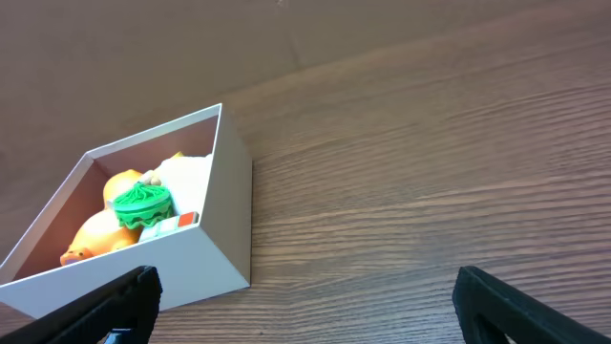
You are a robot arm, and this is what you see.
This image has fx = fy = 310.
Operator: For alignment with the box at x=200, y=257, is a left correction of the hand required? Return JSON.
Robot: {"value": true}
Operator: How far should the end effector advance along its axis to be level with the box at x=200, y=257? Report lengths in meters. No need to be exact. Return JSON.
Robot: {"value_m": 0.12}
